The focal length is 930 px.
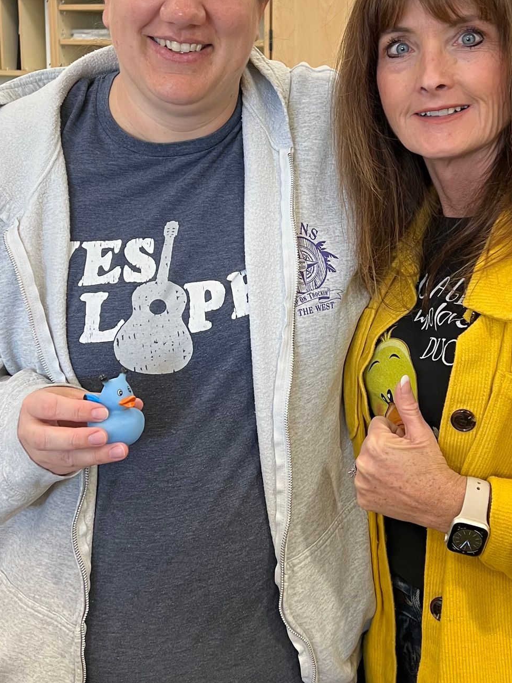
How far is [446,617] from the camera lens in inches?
43.1

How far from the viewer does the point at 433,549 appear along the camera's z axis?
3.63 feet

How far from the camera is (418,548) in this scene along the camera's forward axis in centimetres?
117

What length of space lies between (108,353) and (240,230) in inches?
8.4

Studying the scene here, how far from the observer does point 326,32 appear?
3.23 metres

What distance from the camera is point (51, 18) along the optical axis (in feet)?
12.0

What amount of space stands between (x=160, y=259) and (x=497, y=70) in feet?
1.50

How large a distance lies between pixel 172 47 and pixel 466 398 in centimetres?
54

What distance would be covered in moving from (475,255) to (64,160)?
1.69 feet

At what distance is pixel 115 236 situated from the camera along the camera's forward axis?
44.0 inches

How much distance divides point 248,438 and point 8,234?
368mm

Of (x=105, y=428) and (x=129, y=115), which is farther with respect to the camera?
(x=129, y=115)

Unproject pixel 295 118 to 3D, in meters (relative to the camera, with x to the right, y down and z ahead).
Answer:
(0.05, -0.30, 1.23)

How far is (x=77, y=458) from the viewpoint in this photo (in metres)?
0.97

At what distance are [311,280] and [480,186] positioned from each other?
0.80 ft

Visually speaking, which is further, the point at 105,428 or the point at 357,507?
the point at 357,507

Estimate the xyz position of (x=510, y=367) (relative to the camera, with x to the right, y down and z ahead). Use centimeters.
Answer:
(28, 3, 103)

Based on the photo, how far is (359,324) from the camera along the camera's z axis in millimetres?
1196

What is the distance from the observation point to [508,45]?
3.41 ft

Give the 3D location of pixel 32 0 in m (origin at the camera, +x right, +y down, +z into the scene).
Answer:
(-0.92, -1.40, 3.73)
